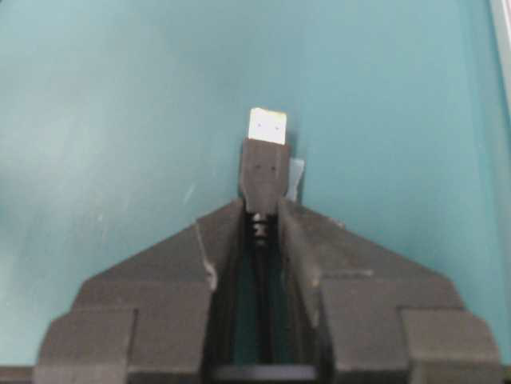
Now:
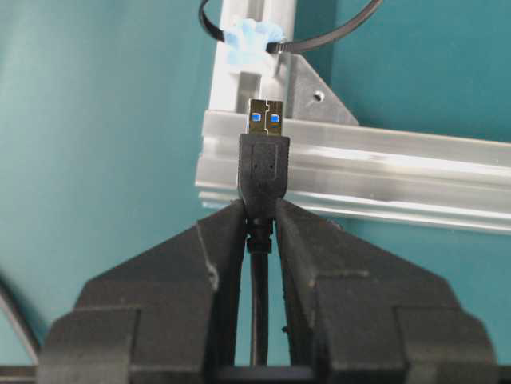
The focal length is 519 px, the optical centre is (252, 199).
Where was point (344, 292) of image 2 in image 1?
on the gripper
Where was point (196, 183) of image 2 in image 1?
out of view
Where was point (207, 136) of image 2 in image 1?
out of view
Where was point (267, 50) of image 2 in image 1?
out of view
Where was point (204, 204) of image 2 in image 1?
out of view
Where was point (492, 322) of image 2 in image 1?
out of view
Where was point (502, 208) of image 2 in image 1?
out of view
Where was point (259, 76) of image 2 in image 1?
out of view
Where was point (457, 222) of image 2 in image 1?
out of view
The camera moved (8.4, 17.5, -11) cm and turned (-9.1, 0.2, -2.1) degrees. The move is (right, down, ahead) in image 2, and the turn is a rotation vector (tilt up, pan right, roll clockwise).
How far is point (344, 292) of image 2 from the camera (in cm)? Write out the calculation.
Match in image 1: it moves with the camera, so can't triangulate
Depth ≈ 7.9 cm
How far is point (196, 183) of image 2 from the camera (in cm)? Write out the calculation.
Match in image 1: out of view, so can't triangulate
Depth ≈ 19.0 cm
